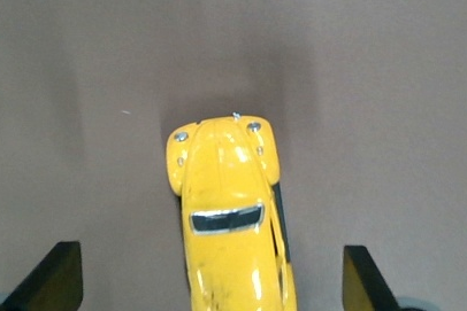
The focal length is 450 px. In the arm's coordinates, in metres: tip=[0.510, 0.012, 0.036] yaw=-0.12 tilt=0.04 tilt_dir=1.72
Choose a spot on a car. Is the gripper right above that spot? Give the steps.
Car: pixel (229, 248)
Spot straight below the gripper: (216, 249)
Error right in the image: about 0.005 m
Error up in the image: about 0.001 m
Image right, in the arm's axes = (cos(yaw), sin(yaw)) = (cos(-0.12), sin(-0.12)) = (0.993, -0.120)
Image up, in the arm's axes = (-sin(yaw), cos(yaw)) = (0.120, 0.993)
Move = error right * image right + error up * image up = 0.005 * (0.993, -0.120) + 0.001 * (0.120, 0.993) = (0.005, 0.000) m
New position = tip + move = (0.510, 0.012) + (0.005, 0.000) = (0.515, 0.012) m
Distance to move = sqrt(0.005^2 + 0.000^2) = 0.005 m
Lined up (within 0.02 m)? 0.005 < 0.02, so yes
